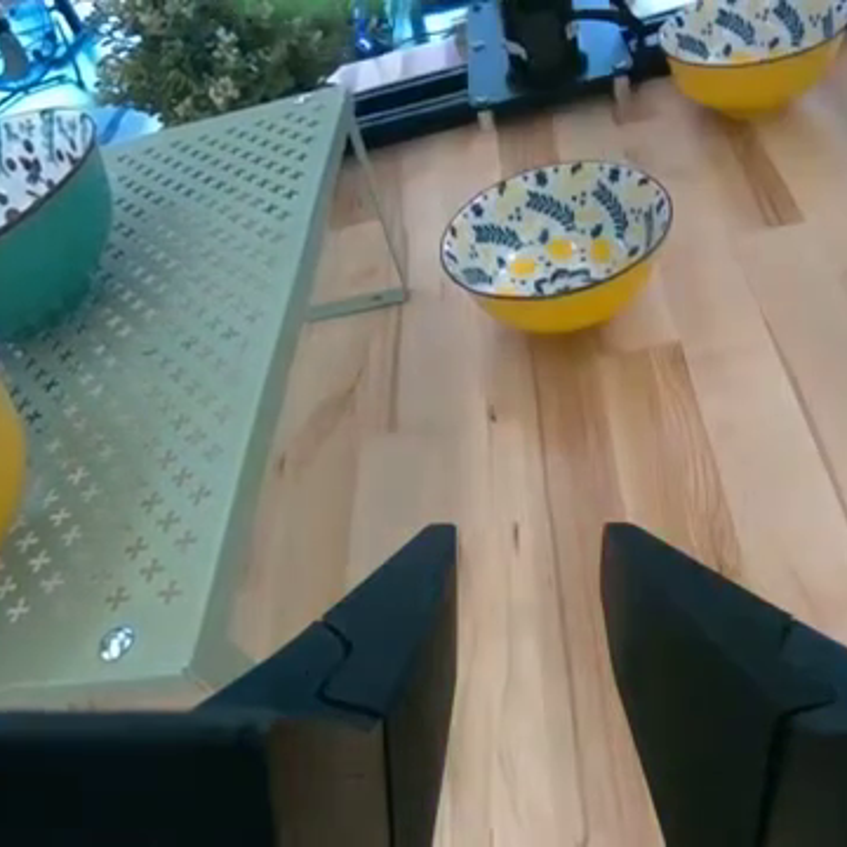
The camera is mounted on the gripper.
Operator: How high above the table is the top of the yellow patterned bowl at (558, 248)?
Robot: Its top is 5.4 cm up.
